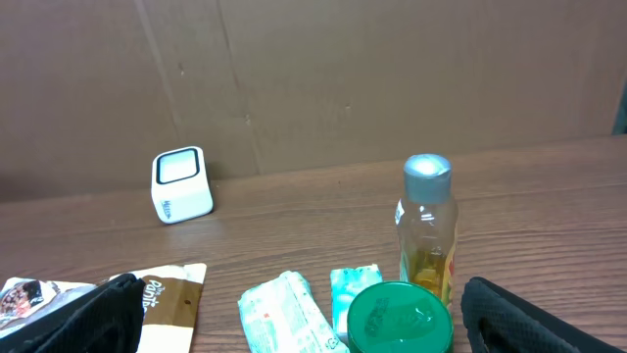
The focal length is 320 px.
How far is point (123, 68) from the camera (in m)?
0.59
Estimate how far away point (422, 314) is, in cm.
19.8
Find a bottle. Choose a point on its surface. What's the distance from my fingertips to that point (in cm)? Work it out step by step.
Where the fingertips would meet: at (310, 291), depth ≈ 9.5 cm
Bottle: at (427, 205), depth ≈ 21.3 cm
Forward = object depth − fingertip depth = 21.3 − 9.5 = 11.8 cm
Right of the fingertips ≈ 7.9 cm
Down from the fingertips ≈ -1.4 cm
Total distance = √(forward² + right² + down²) = √(11.8² + 7.9² + (-1.4)²) = 14.3 cm
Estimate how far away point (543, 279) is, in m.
0.31
